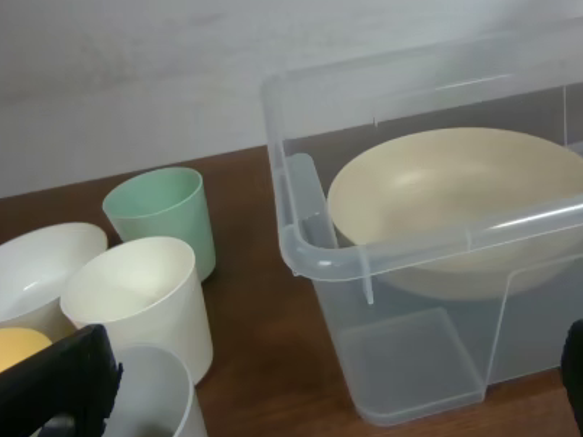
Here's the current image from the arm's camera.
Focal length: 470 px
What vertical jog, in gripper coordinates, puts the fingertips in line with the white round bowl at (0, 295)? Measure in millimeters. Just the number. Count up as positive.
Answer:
-188
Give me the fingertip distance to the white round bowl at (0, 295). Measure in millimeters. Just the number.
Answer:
422
